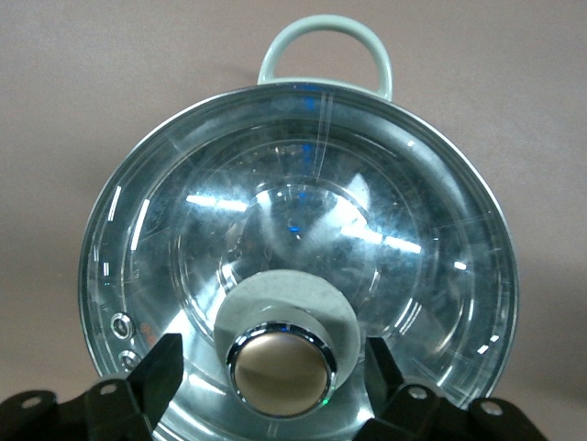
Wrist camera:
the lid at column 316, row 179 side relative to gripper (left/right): right
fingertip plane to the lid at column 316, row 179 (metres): 0.040
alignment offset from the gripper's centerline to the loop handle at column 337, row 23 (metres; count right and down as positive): (0.031, -0.162)
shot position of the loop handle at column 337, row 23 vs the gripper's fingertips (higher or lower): higher
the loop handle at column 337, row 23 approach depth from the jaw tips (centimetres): 2.8
